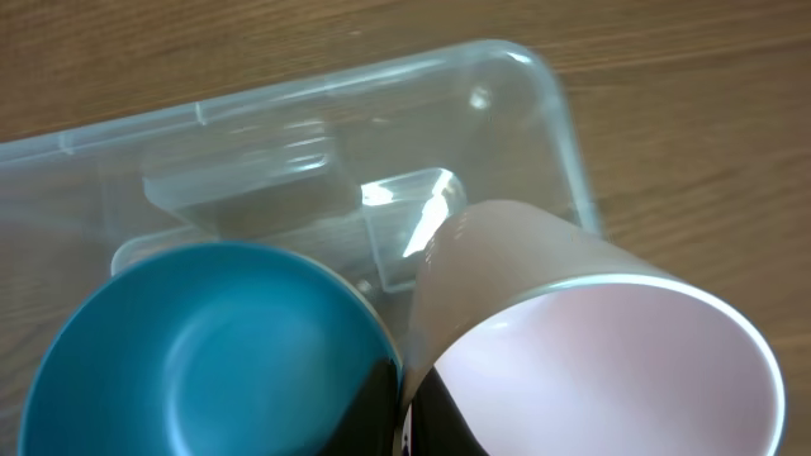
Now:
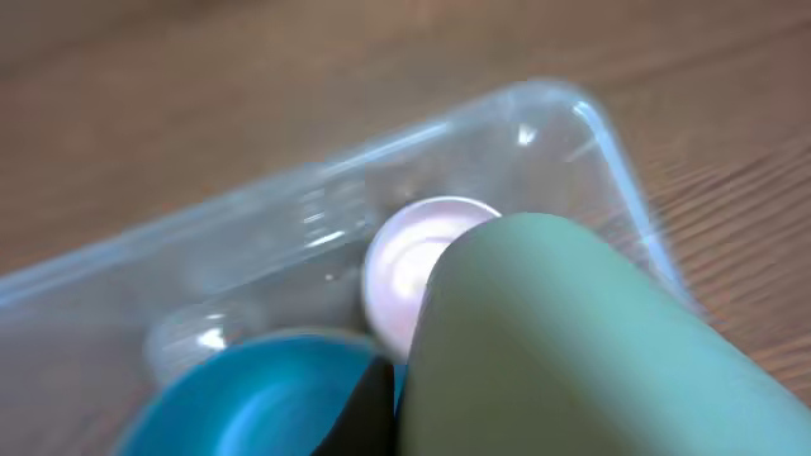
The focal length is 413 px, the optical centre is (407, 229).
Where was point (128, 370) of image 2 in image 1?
[89, 286]
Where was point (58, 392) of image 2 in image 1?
[18, 297]
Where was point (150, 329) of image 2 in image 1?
[115, 250]
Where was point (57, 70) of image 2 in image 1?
out of view
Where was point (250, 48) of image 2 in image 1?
out of view
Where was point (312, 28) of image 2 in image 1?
out of view
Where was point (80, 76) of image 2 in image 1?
out of view
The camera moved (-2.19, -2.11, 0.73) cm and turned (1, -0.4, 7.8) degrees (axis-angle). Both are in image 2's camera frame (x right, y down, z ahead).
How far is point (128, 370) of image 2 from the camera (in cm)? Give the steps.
Match in image 1: (89, 286)
Lens distortion: small
Corrected for the turn = (89, 286) rotated by (-1, 0.4, -7.8) degrees = (104, 335)
Shift in y = 335 - 370 = -35 px
Pixels from centre = 335 - 229 = 106 px
Depth = (focal length · move down - pixels from centre · move ahead) / shift = (413 · (-2.11) - 106 · 0.73) / (-35) = (-871.43 - 77.38) / (-35) = -948.81 / (-35) = 27.1 cm
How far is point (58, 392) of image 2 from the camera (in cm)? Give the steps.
Match in image 1: (18, 297)
Lens distortion: small
Corrected for the turn = (18, 297) rotated by (-1, 0.4, -7.8) degrees = (35, 356)
Shift in y = 356 - 392 = -36 px
Pixels from centre = 356 - 229 = 127 px
Depth = (focal length · move down - pixels from centre · move ahead) / shift = (413 · (-2.11) - 127 · 0.73) / (-36) = (-871.43 - 92.71) / (-36) = -964.14 / (-36) = 26.8 cm
